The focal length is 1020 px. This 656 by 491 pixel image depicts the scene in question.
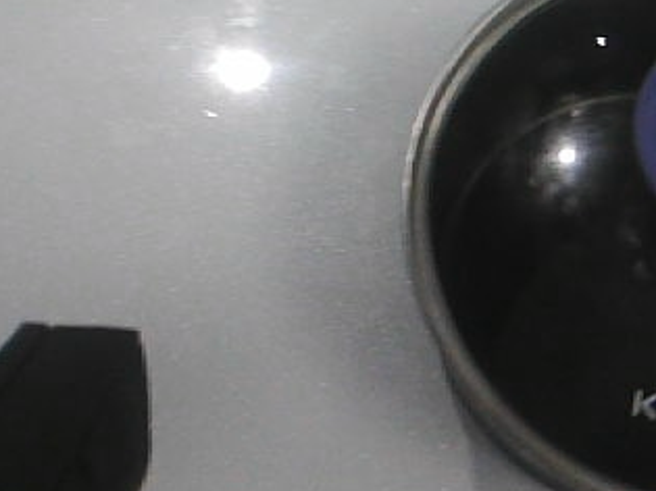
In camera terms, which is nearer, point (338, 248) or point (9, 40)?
point (338, 248)

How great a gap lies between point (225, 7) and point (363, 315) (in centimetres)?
13.9

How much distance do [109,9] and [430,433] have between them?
20.9cm

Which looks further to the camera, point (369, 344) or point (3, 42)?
point (3, 42)

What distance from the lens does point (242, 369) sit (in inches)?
14.38

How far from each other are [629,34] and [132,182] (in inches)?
7.46

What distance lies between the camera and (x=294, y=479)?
35.2 centimetres

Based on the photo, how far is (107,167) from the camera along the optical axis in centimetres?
39.5

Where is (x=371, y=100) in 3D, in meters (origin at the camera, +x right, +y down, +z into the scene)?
(0.017, -0.056, 0.393)

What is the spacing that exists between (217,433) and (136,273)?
0.214 feet

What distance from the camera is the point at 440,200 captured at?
287 mm

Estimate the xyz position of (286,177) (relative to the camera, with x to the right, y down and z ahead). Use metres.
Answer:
(-0.015, -0.025, 0.386)

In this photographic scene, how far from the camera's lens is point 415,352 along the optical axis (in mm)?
361

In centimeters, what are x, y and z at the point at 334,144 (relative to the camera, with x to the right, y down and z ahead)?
(0.2, -3.8, 38.9)

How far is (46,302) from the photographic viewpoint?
379 millimetres

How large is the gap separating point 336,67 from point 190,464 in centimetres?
15.6

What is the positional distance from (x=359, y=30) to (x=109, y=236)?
0.12 metres

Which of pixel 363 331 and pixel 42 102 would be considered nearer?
pixel 363 331

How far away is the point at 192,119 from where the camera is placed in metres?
0.40

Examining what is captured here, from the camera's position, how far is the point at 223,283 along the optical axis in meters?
0.38

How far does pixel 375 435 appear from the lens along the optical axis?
354 mm
